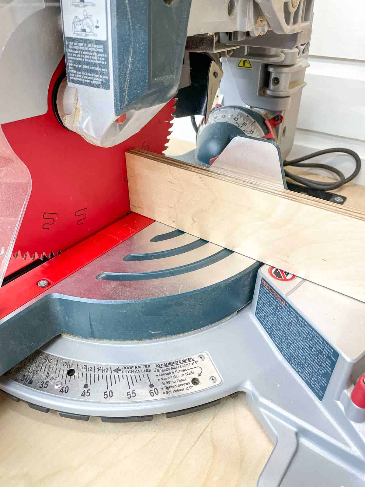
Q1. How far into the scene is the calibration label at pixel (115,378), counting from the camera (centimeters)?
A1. It's roughly 39.5 cm from the lens.

